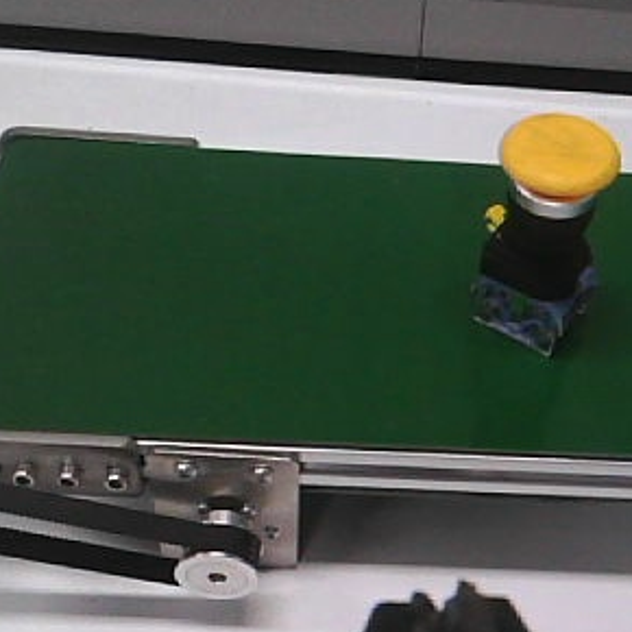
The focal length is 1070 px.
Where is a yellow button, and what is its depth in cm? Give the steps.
Pixel: (561, 155)
Endpoints: (502, 156), (620, 156)
Span in the image = 620 - 502 = 118 px
Actual span ≈ 3.6 cm
Distance from the camera = focal length * actual span / span in the image = 1070 * 3.6 / 118 = 32.6 cm
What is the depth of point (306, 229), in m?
0.408
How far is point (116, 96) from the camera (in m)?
0.559
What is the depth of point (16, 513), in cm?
33.0
